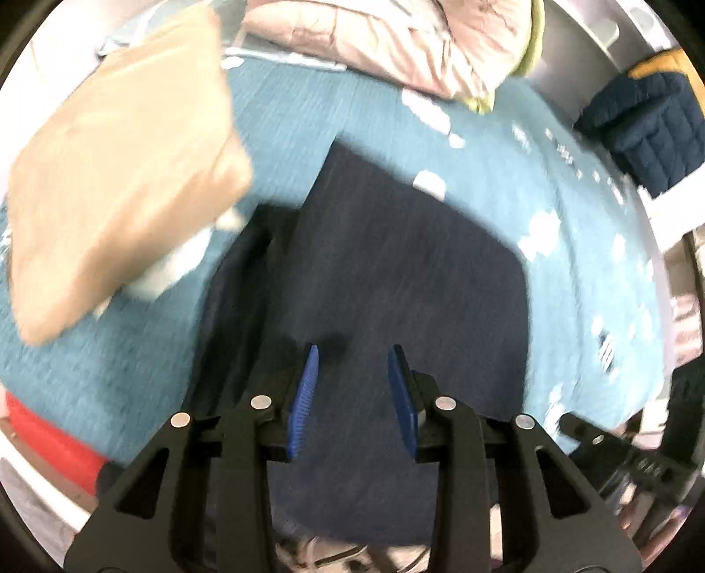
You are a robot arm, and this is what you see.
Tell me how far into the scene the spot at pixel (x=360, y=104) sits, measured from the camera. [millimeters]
Approx. 303 millimeters.
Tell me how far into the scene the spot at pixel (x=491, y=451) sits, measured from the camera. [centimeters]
Approx. 6.2 centimeters.
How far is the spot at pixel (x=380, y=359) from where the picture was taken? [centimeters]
Approx. 17.9 centimeters.
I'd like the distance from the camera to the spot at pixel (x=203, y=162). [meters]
Approx. 0.148 meters.
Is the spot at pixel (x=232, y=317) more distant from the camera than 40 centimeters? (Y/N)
N.
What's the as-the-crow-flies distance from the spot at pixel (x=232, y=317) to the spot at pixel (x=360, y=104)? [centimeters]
Approx. 30.7 centimeters.
